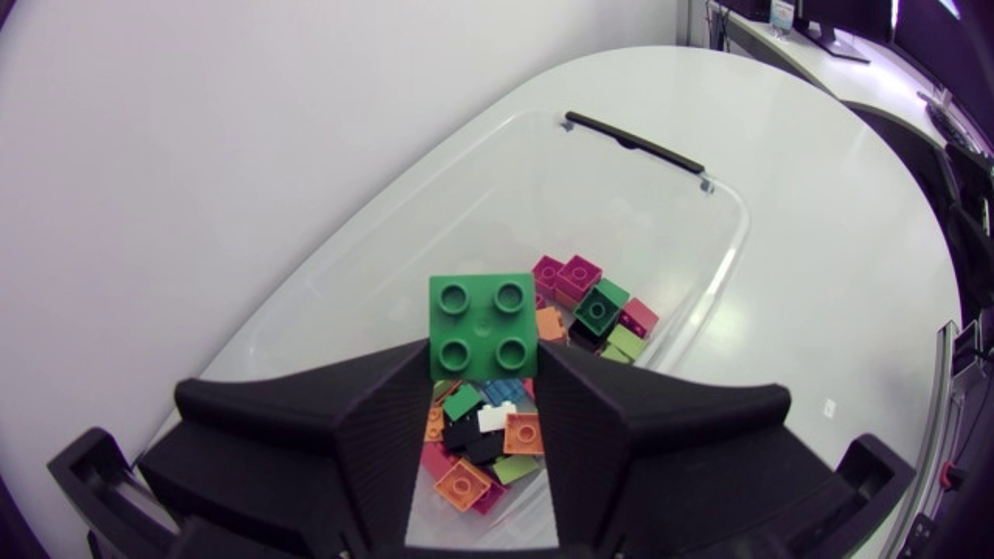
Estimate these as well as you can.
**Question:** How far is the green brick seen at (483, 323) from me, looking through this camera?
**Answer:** About 10 cm.

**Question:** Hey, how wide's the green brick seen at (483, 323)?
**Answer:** About 3 cm across.

